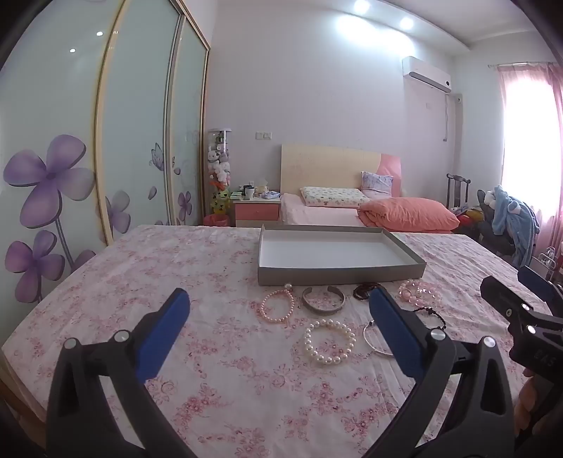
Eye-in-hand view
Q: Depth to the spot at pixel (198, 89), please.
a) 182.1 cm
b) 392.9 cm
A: a
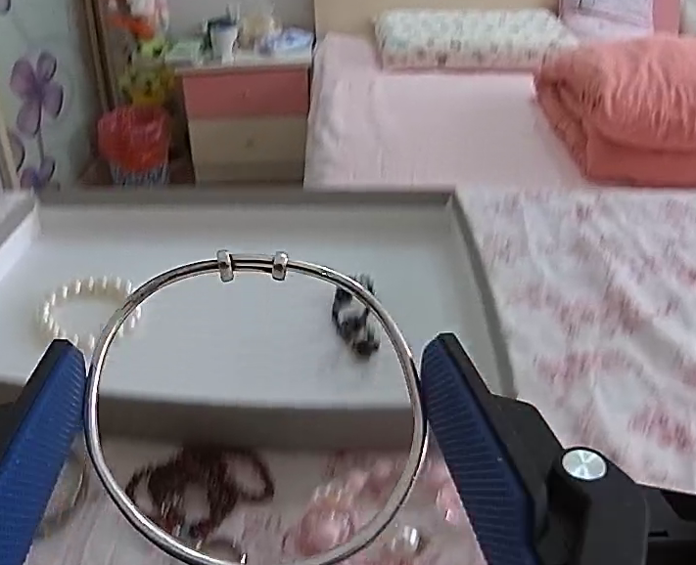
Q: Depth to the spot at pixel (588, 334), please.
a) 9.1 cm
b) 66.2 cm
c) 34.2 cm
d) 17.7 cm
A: c
